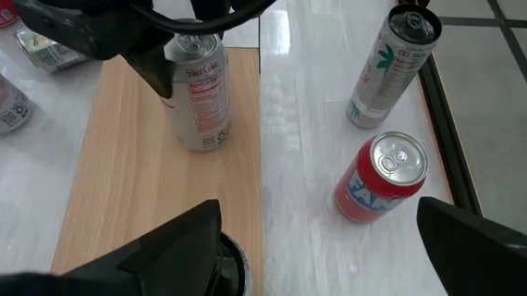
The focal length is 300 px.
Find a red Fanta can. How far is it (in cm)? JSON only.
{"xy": [382, 176], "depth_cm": 26.2}
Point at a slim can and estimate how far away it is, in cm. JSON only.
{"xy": [393, 64], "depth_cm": 31.4}
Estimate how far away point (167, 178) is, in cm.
32.0
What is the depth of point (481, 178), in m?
1.370
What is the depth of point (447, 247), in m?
0.092
